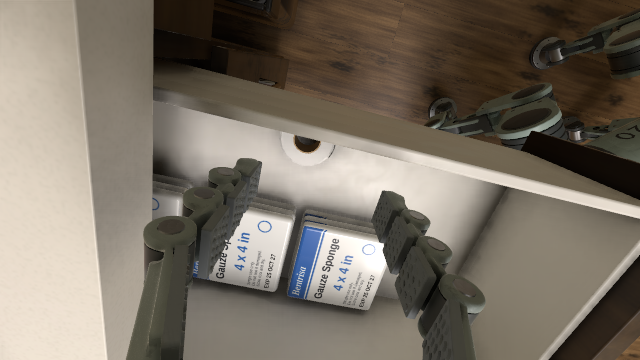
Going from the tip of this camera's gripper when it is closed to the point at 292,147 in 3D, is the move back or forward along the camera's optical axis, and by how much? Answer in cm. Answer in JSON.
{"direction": "forward", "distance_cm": 10.2}

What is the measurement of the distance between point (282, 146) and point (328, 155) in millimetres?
44

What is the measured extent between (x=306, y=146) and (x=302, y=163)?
0.022m

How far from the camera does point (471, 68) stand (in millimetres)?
875

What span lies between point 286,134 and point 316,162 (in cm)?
3.8

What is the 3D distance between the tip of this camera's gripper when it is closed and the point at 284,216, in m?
0.130

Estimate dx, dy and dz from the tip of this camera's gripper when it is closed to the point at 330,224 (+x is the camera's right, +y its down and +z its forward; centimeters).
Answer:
(1.2, 3.3, 13.7)

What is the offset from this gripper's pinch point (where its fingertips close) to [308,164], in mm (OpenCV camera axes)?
(-10, -28, 108)

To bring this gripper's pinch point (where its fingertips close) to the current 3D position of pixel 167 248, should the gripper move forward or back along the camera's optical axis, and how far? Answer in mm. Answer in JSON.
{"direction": "back", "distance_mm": 71}

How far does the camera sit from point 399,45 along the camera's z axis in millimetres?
851

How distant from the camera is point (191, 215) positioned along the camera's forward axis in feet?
0.318

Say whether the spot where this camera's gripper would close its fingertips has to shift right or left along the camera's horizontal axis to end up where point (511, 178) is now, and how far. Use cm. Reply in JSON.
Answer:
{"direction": "right", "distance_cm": 11.2}

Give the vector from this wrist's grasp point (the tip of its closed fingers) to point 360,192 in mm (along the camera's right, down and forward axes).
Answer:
(45, 0, 147)

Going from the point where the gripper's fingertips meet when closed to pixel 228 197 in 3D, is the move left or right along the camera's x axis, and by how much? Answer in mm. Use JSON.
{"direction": "left", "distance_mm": 37}

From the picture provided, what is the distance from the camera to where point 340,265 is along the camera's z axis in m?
0.290

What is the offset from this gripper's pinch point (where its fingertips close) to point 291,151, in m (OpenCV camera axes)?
(-0.026, -0.040, 0.103)

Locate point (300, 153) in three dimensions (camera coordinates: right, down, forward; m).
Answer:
(-0.018, -0.025, 0.253)

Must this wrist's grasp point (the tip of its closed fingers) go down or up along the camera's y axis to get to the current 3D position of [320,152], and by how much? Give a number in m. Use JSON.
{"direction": "up", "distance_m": 0.039}

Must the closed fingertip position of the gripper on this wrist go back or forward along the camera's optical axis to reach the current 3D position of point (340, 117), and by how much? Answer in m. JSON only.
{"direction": "forward", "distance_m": 0.043}

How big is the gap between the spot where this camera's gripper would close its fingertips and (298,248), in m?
0.148
